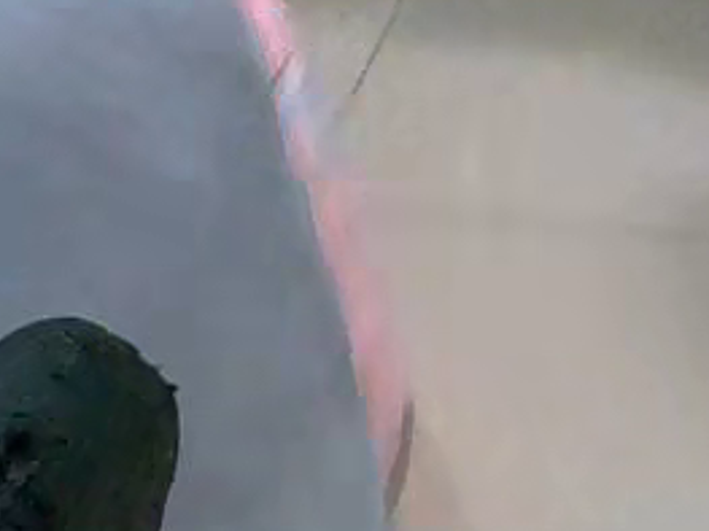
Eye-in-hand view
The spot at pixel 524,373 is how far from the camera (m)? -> 0.86 metres
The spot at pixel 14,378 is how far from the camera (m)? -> 0.08 metres
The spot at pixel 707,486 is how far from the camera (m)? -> 0.77 metres
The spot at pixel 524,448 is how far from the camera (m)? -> 0.81 metres
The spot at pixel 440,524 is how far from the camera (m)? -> 0.77 metres
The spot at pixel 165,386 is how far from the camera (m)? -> 0.11 metres
